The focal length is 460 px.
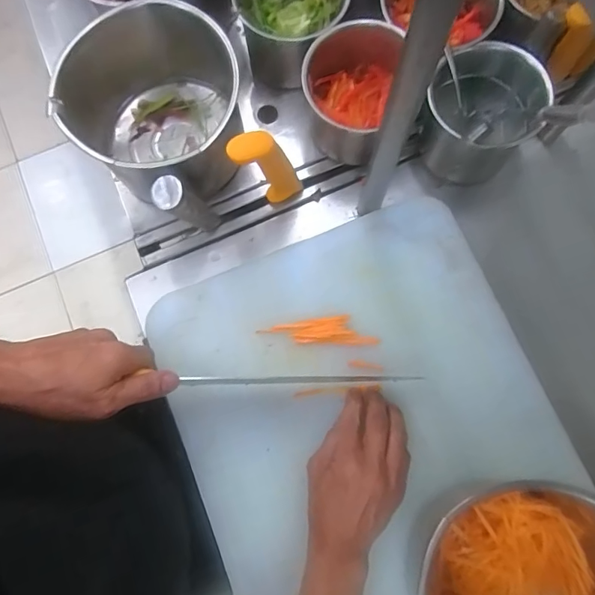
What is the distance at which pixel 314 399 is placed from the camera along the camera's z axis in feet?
1.486

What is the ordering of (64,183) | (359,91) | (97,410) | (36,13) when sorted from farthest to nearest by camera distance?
(64,183), (36,13), (359,91), (97,410)

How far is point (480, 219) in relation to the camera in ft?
1.891

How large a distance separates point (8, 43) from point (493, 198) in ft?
5.186

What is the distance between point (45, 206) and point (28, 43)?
1.796 ft

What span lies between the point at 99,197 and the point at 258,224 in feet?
3.222

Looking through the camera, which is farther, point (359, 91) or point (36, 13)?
point (36, 13)

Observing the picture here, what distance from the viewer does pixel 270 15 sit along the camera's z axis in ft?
1.679

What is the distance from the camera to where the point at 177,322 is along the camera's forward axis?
1.558 ft

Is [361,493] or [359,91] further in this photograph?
[359,91]

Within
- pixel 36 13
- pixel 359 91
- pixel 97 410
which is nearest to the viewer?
pixel 97 410

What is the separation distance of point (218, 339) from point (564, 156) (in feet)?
1.477

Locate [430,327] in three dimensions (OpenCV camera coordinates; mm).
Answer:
(137, 31, 469)

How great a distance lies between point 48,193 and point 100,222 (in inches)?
7.44

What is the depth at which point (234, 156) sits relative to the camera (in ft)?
1.319

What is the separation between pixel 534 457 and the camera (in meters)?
0.427

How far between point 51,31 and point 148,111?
7.87 inches

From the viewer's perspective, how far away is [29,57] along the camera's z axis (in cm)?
146.2

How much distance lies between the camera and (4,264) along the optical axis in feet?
4.457

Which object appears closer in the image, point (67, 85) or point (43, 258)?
point (67, 85)

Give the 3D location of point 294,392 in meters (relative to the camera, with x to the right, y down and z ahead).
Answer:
(-0.003, 0.094, 0.453)

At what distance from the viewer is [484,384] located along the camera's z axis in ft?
1.495

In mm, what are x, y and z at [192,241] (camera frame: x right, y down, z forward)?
(-118, -63, 514)
